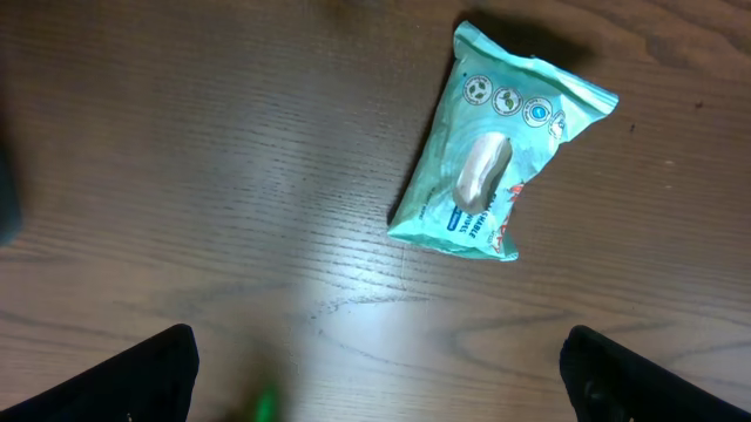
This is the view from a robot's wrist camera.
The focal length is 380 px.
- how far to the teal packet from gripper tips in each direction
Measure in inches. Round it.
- Roughly 2 in right, 1 in up and 4 in forward.
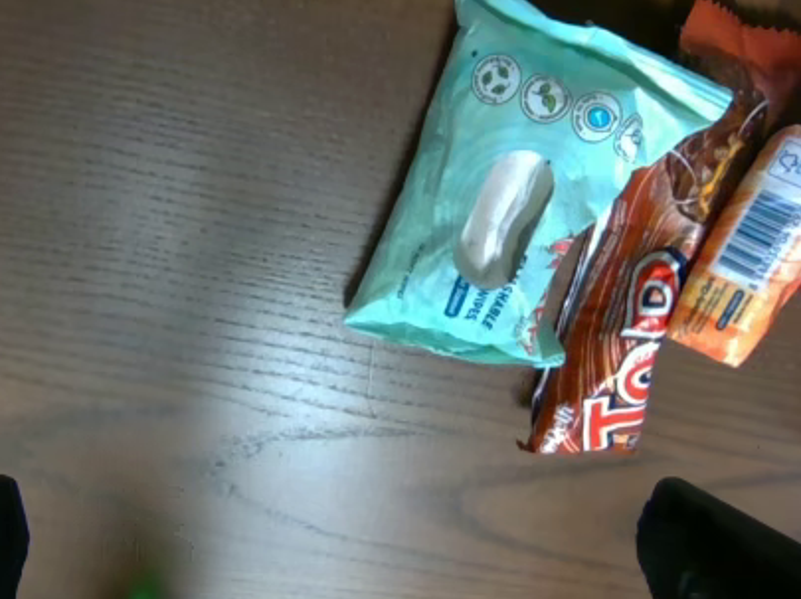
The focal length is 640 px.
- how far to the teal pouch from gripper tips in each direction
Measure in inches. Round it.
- Roughly 2 in right, 1 in up and 4 in forward.
